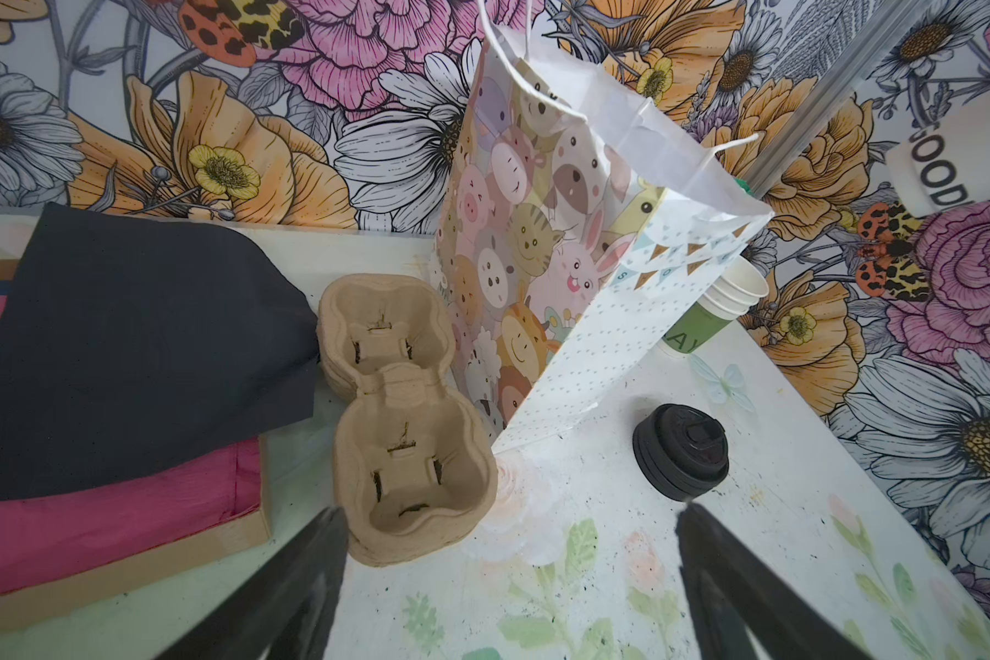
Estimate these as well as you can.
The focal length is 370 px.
Query: Would the tan pulp cup carrier survive a crop that discards everything to the left of the gripper?
Result: no
Query: Where should a robot be, right or left of the black cloth at x=159, y=347, to push it away from the side edge of the picture it's nearest?
Result: left
Query: Relative to the tan pulp cup carrier, is a rightward gripper move in the camera view a move away from or toward it?
Result: away from
